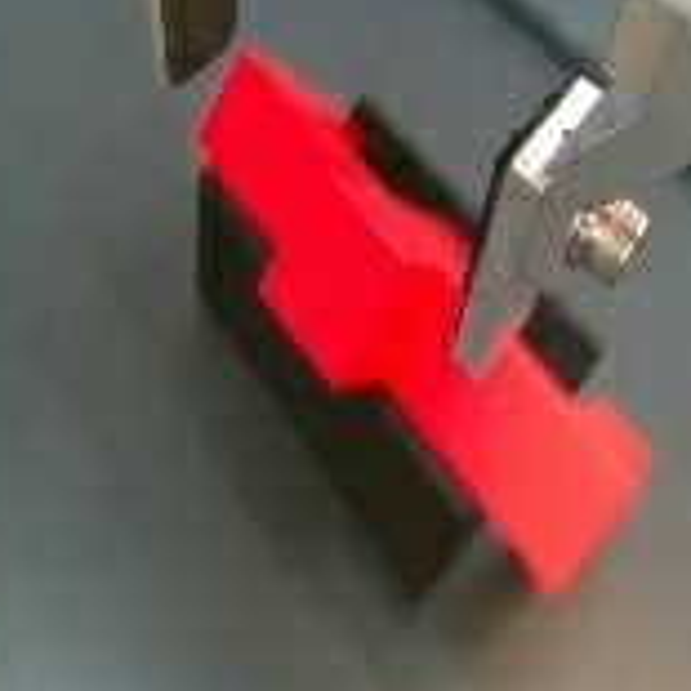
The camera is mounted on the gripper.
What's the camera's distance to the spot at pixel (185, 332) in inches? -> 10.3 in.
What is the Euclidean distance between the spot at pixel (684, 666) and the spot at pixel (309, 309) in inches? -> 6.3 in.
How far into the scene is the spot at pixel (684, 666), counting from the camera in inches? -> 9.5 in.
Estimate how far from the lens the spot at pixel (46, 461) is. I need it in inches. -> 9.0 in.
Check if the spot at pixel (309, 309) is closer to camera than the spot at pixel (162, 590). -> Yes.
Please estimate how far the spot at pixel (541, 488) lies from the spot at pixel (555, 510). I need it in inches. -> 0.2 in.
